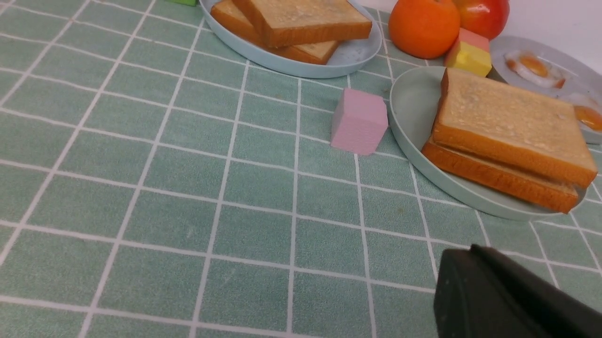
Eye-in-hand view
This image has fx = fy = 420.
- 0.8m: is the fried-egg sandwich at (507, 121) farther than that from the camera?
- nope
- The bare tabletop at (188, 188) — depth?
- 0.267m
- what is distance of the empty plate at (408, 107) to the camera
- 0.394m
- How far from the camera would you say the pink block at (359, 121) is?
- 0.310m
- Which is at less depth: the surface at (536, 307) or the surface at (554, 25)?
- the surface at (536, 307)
